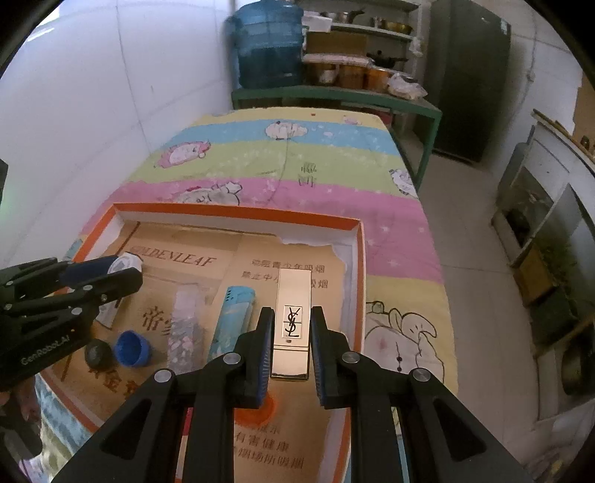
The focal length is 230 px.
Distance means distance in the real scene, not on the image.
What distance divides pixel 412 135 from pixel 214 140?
6.529 feet

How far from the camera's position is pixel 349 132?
39.5 cm

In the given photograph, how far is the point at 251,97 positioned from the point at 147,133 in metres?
0.500

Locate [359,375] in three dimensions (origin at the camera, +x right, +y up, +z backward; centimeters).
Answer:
(2.2, -4.0, -6.6)

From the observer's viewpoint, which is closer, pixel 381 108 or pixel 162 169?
pixel 162 169

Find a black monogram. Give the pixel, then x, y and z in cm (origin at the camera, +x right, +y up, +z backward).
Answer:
(292, 323), at (-0.1, -3.3, -10.6)

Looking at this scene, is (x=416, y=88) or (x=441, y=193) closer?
(x=416, y=88)

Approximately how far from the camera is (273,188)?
27.3 cm

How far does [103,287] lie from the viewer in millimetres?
107

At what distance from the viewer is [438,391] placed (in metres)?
0.051

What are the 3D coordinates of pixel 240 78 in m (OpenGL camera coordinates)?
(-0.213, 0.705, -0.703)

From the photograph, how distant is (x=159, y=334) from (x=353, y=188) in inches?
10.36

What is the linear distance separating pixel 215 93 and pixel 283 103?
34.3cm

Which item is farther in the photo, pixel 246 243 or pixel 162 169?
pixel 162 169

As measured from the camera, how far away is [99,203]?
11.34 inches

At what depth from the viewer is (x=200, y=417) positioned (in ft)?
0.151

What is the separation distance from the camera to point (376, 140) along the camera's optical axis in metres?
0.377

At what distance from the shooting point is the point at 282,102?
0.827m
